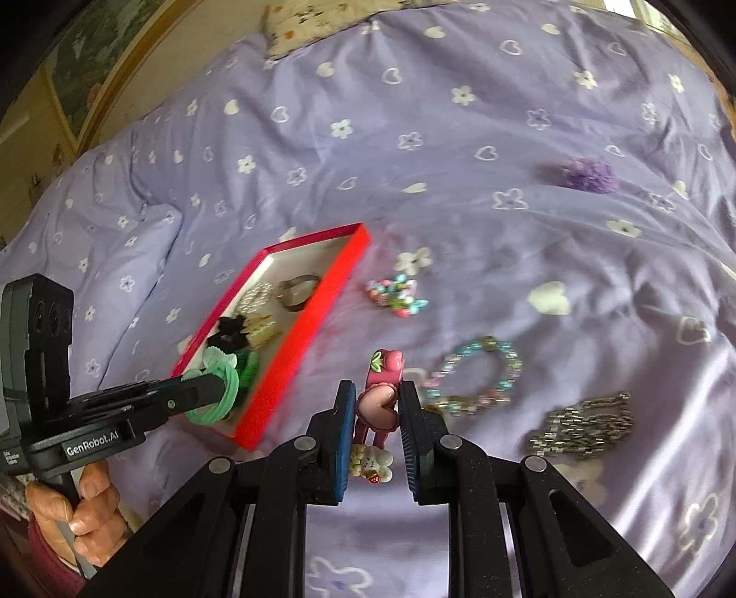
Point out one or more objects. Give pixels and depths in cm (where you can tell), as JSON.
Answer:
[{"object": "purple scrunchie", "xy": [587, 175], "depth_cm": 24.3}, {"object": "pink charm hair clip", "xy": [379, 400], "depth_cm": 11.5}, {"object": "tray", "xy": [318, 317], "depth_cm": 27.6}, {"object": "pastel bead bracelet", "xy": [474, 376]}, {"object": "silver chain", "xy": [584, 422]}]

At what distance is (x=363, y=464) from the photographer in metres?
0.101

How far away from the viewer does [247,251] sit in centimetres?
50.2

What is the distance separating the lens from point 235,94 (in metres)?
0.428

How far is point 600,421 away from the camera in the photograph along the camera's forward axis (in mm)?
122

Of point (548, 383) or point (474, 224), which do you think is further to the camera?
point (474, 224)

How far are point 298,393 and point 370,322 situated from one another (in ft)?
0.300

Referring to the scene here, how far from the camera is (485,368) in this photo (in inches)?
7.42

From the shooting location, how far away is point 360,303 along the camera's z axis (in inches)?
11.14

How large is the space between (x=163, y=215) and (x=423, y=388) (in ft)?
2.911

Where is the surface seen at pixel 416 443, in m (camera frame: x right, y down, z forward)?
(0.013, 0.039, 0.079)

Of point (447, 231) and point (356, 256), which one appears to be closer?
point (447, 231)

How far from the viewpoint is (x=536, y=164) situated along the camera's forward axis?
1.060 feet

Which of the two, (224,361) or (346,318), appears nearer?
(224,361)

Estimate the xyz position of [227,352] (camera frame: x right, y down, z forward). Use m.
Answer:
(-0.180, 0.045, 0.313)

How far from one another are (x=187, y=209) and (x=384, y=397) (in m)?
0.854

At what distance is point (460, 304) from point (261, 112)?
57.0cm

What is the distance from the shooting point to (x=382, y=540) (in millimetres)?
116
